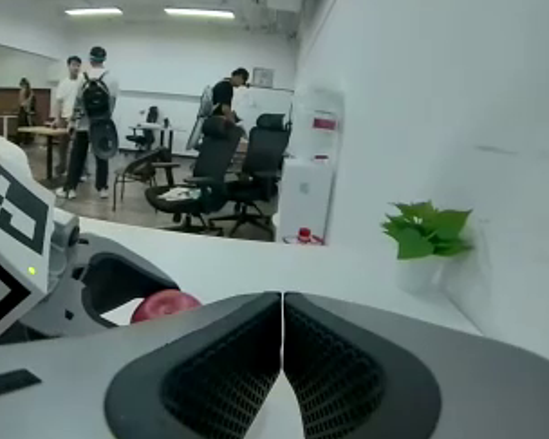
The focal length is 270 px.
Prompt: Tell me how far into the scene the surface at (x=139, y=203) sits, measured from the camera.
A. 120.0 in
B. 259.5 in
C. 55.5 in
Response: A. 120.0 in

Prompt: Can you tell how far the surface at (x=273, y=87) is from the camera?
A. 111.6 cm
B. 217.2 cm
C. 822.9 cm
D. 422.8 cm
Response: D. 422.8 cm

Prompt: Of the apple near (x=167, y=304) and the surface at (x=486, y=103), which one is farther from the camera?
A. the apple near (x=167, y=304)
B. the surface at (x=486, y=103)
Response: B. the surface at (x=486, y=103)

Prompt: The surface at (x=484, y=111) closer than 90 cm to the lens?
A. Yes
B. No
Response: A. Yes

